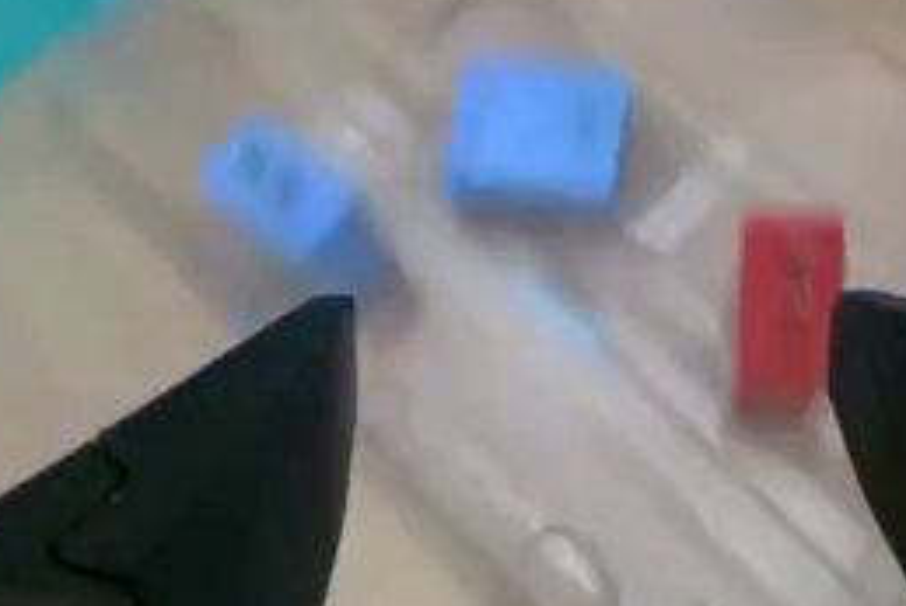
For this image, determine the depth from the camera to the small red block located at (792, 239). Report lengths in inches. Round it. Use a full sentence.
From the lens, the small red block located at (792, 239) is about 12 in away.
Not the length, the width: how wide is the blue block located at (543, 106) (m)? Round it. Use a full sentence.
The physical width of the blue block located at (543, 106) comes out to 0.05 m.
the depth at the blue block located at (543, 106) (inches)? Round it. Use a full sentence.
The camera sees the blue block located at (543, 106) at a depth of 14 in.
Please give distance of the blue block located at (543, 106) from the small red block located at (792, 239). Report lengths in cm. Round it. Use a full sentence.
The distance of the blue block located at (543, 106) from the small red block located at (792, 239) is about 9 cm.
